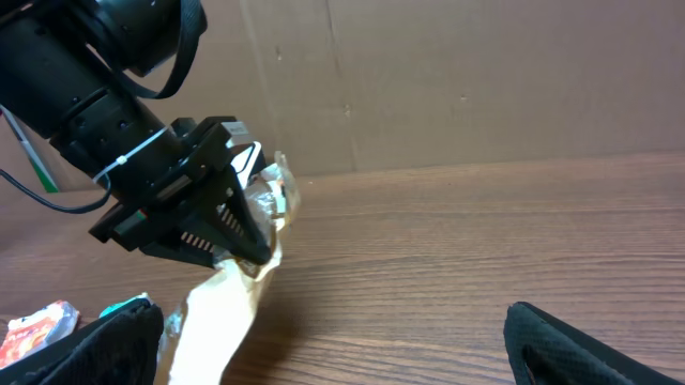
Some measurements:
- left or right from the gripper to the bag at pixel (219, 311): left
- fingers to the bag at pixel (219, 311) forward along the gripper's pointing direction (centimeters): 10.8
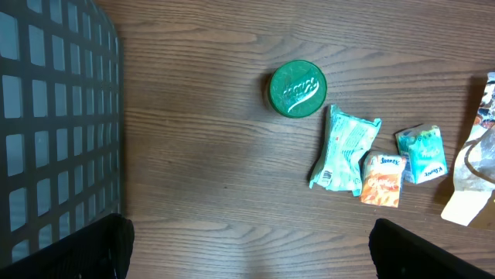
- left or right from the gripper to the green-lidded jar: right
- fingers to the green-lidded jar forward along the gripper's pointing direction (centimeters): 20.6
